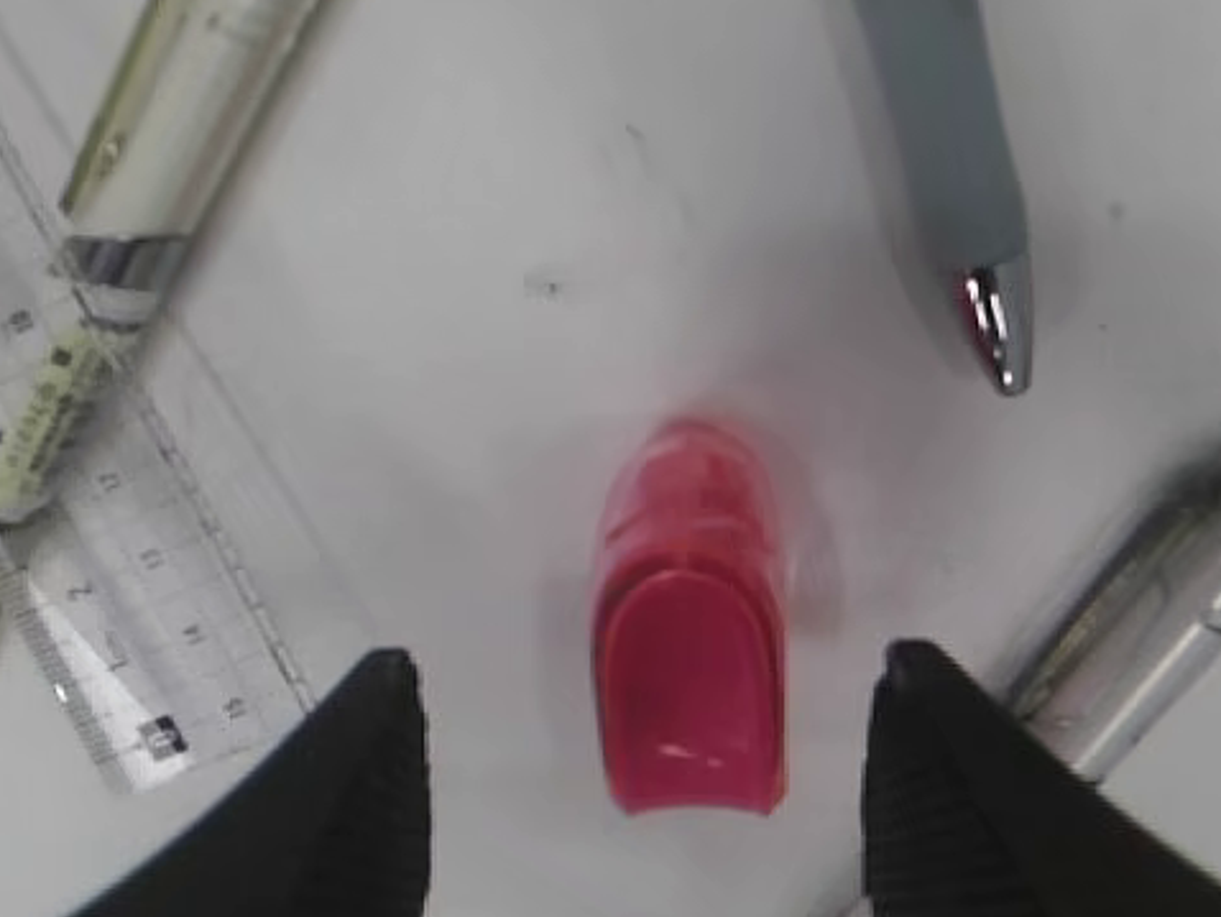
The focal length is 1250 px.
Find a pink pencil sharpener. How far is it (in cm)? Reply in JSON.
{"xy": [696, 624], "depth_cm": 12.0}
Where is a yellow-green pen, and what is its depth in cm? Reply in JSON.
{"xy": [190, 85], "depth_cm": 13.4}
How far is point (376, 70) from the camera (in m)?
0.140
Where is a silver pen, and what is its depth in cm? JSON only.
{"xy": [1183, 573], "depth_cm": 14.4}
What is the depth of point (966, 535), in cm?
15.2
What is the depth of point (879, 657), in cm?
15.8
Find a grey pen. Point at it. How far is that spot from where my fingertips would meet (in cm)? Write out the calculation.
Where the fingertips would meet: pixel (638, 681), depth ~ 12.1 cm
Grey pen: pixel (941, 85), depth ~ 12.8 cm
Forward = object depth - fingertip depth = 12.8 - 12.1 = 0.7 cm
Right of the fingertips ~ 3.1 cm
Down from the fingertips ~ -5.9 cm
Total distance = sqrt(forward**2 + right**2 + down**2) = sqrt(0.7**2 + 3.1**2 + (-5.9)**2) = 6.7 cm
